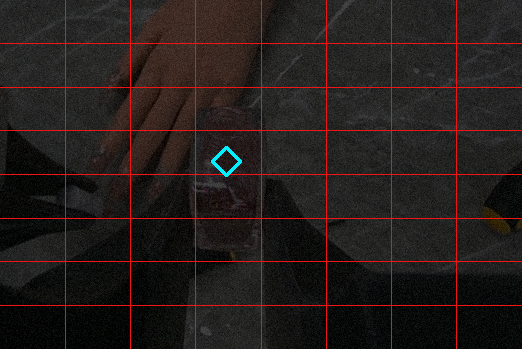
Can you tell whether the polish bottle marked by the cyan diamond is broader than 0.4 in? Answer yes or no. Yes.
